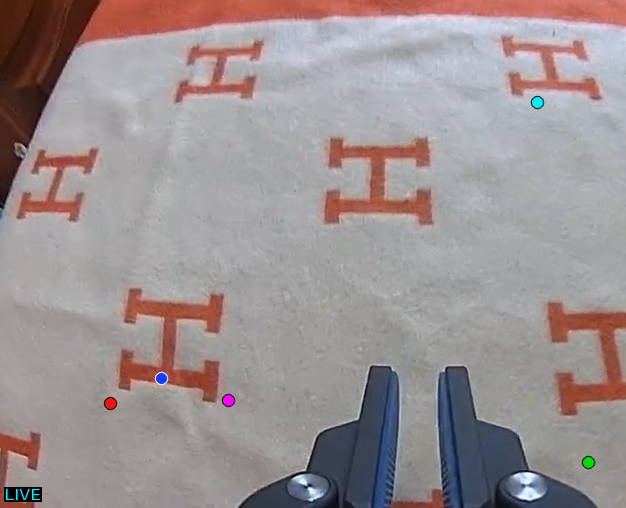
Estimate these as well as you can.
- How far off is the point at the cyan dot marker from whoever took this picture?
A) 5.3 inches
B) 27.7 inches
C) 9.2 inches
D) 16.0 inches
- C) 9.2 inches
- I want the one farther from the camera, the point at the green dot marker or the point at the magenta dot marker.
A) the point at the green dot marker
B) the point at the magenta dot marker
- B) the point at the magenta dot marker
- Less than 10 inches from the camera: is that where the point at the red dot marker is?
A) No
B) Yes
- B) Yes
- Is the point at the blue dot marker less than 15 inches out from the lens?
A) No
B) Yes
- B) Yes
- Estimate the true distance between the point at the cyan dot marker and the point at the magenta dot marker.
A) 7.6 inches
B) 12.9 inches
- A) 7.6 inches
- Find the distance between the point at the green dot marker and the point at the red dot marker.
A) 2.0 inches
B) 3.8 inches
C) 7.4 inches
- C) 7.4 inches
